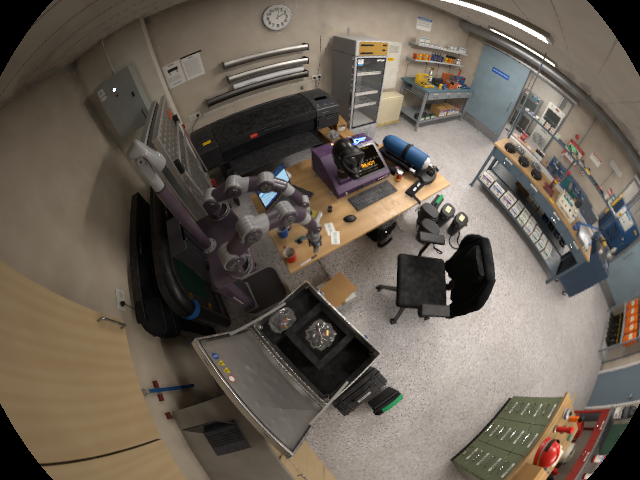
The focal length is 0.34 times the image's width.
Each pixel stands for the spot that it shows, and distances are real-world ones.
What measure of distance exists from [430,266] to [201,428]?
1.96 meters

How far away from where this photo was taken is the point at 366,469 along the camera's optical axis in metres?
1.16

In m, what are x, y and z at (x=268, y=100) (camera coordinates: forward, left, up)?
(2.364, 0.671, 1.818)

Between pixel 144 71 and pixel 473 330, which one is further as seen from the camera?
pixel 473 330

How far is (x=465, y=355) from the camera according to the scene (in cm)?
166.4

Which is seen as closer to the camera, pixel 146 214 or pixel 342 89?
pixel 146 214

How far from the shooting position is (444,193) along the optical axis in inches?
105.78

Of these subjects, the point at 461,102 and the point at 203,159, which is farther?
the point at 461,102

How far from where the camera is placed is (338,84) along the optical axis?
8.010 ft

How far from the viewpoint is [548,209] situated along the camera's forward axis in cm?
164.2

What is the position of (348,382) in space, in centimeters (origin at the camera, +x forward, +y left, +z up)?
(120.5, -18.8, -93.9)

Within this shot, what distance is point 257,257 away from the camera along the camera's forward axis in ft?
7.40

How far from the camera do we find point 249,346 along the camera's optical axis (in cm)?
125.2

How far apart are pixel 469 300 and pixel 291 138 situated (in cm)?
249.2

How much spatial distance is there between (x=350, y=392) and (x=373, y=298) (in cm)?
94.0

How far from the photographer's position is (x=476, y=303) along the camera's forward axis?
3.785 feet

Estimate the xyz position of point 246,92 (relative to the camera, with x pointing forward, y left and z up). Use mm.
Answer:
(2038, 866, 1738)

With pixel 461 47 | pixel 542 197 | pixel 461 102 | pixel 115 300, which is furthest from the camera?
pixel 461 102

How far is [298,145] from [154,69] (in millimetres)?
1836

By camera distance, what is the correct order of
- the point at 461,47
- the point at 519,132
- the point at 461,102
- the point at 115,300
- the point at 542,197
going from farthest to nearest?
1. the point at 519,132
2. the point at 461,102
3. the point at 461,47
4. the point at 542,197
5. the point at 115,300

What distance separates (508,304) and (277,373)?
8.823 ft

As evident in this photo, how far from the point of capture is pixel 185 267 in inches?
61.93

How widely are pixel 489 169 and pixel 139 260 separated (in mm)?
4616
